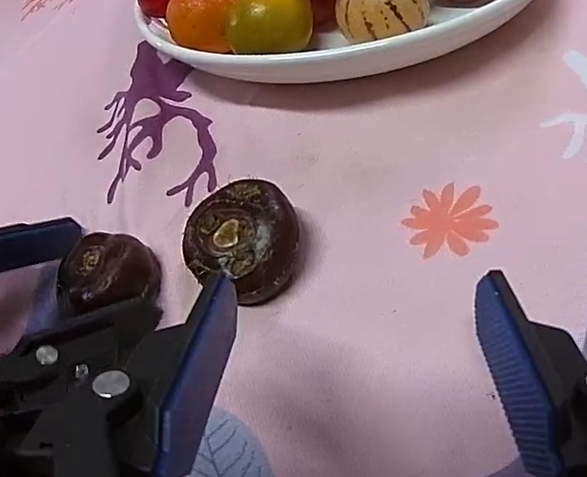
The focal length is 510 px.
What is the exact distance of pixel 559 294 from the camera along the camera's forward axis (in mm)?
144

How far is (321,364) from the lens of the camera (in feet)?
0.52

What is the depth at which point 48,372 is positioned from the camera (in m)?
0.14

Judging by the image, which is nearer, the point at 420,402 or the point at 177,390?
the point at 177,390

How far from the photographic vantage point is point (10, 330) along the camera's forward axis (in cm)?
20.0

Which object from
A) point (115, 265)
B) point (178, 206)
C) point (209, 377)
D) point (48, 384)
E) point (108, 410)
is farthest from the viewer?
point (178, 206)

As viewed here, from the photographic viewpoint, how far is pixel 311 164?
0.20 metres

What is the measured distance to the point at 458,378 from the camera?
142mm

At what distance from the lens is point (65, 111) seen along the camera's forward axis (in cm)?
28.1

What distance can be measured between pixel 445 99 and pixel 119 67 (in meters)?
0.20

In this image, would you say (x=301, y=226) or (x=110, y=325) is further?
(x=301, y=226)

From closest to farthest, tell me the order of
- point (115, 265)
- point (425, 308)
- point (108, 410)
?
point (108, 410)
point (425, 308)
point (115, 265)

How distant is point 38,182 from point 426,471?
0.753ft

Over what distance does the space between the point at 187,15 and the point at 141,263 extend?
0.416 ft

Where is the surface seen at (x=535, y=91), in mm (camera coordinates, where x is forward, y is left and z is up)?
(193, -102, 60)

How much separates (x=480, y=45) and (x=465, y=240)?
110 mm

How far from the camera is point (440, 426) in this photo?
13.6cm

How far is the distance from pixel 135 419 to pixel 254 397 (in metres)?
0.08

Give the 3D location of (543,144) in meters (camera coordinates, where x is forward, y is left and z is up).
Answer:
(0.177, -0.095, 0.034)

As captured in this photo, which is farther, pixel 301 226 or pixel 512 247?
pixel 301 226

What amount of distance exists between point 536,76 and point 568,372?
0.529ft

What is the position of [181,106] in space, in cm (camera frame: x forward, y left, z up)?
(24.8, 5.7, 6.5)

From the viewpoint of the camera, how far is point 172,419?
0.08 meters
